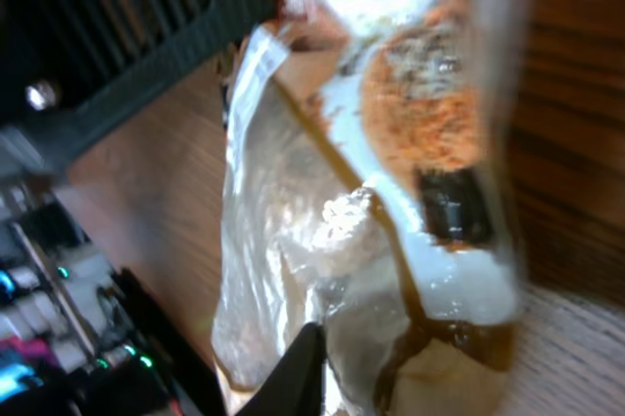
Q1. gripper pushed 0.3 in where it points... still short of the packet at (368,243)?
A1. Yes

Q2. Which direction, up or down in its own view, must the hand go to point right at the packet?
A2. Up

